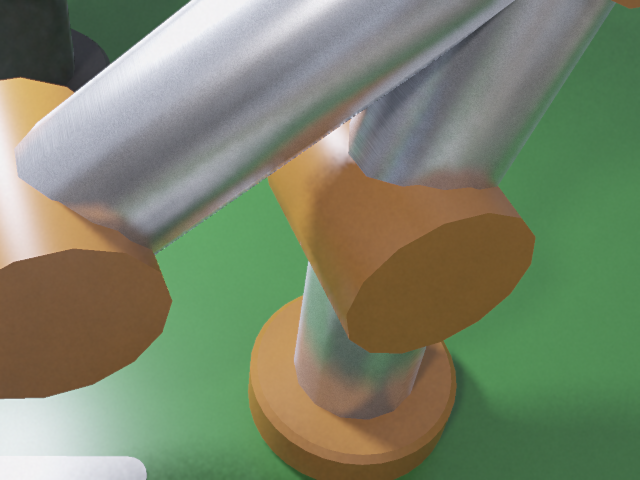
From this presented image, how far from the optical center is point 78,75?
0.684 meters

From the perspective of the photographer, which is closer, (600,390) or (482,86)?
(482,86)

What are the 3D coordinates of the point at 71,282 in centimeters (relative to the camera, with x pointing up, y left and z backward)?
(-1.6, 9.6, -34.2)

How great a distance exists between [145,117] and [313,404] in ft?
0.786

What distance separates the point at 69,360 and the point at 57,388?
0.065ft

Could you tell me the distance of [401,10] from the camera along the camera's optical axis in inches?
12.06

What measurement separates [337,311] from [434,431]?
0.478ft

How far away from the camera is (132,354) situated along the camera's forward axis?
393 millimetres

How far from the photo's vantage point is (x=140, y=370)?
1.827ft

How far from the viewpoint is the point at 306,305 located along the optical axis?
47.8cm

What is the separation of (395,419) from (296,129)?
0.237m

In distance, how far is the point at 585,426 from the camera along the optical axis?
0.564 metres

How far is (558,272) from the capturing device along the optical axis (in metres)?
0.649

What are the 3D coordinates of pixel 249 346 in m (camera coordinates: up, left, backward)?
(-0.069, 0.046, -0.577)

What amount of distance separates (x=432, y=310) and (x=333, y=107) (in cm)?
12.5

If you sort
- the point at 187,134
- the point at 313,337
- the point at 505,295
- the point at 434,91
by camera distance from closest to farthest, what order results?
the point at 187,134, the point at 434,91, the point at 505,295, the point at 313,337

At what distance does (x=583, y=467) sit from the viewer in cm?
54.4

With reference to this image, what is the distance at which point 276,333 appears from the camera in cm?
54.4

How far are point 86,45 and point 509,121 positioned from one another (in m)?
0.454

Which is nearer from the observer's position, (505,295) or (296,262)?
(505,295)

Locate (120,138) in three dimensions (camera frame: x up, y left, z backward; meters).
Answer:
(0.038, 0.075, -0.333)

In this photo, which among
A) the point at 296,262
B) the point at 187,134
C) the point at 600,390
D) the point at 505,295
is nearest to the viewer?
the point at 187,134
